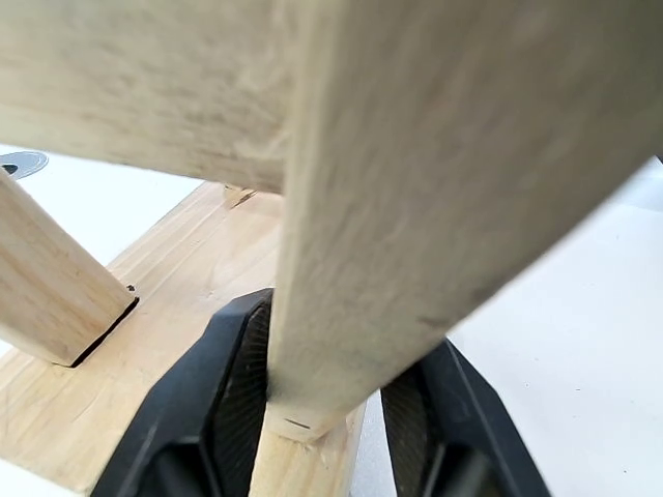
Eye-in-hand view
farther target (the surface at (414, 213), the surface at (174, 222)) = surface at (174, 222)
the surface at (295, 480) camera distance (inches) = 4.7
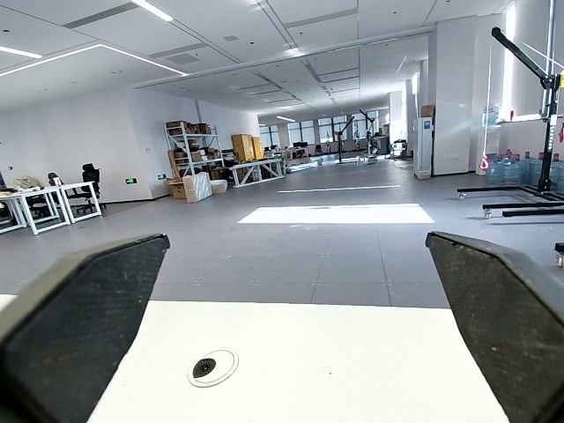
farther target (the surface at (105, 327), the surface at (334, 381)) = surface at (334, 381)
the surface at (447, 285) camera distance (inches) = 3.3
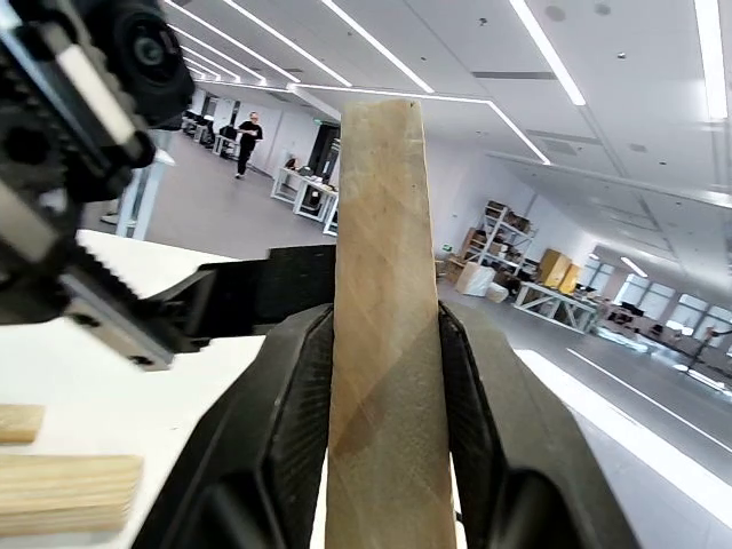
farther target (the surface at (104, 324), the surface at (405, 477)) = surface at (104, 324)
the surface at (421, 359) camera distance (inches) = 3.3
